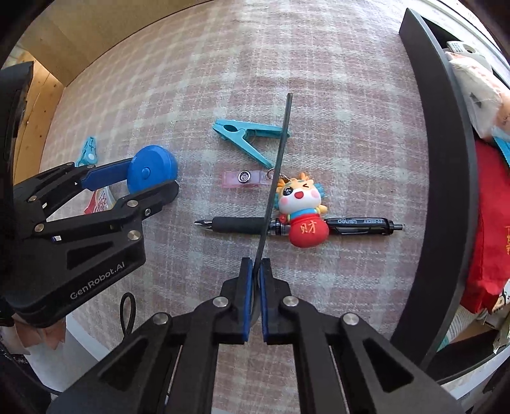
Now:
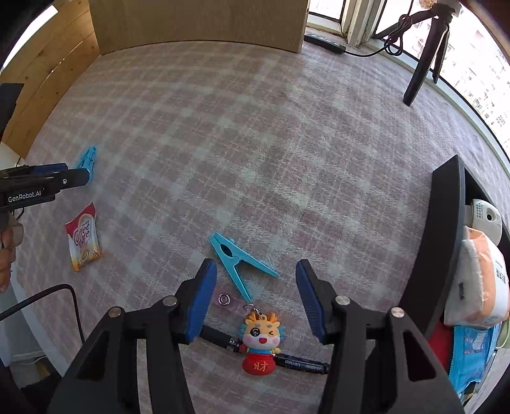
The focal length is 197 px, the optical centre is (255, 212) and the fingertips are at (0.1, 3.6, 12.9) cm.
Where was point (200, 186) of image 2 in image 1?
[192, 103]
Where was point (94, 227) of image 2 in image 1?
[110, 192]
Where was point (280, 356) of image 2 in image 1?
[331, 221]
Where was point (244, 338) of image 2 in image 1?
[279, 204]
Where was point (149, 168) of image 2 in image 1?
[144, 117]
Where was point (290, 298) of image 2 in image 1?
[312, 153]
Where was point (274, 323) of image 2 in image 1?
[307, 181]
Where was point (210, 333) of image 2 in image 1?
[244, 224]
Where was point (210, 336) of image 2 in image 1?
[245, 227]
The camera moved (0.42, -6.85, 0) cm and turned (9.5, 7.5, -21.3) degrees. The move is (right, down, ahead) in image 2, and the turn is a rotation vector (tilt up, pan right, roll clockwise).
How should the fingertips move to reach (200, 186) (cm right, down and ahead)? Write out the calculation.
In image 1: (192, 103)
Lens distortion: too large to triangulate
Depth by eye: about 15.8 cm
Right of the camera: about -4.6 cm
Down from the camera: about -2.1 cm
From the fingertips = (right, down, depth) - fingertips = (-4.6, -2.1, 15.8) - (0.1, 3.6, 12.9) = (-4.7, -5.7, 2.9) cm
Is that point where the fingertips would close? no
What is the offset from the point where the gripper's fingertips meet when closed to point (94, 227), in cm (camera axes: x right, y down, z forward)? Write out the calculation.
In image 1: (110, 192)
Lens distortion: too large to triangulate
Depth by eye: about 14.5 cm
Right of the camera: about -15.8 cm
Down from the camera: about 1.5 cm
From the fingertips = (right, down, depth) - fingertips = (-15.8, 1.5, 14.5) - (0.1, 3.6, 12.9) = (-15.9, -2.1, 1.6) cm
Is that point where the fingertips would close? no
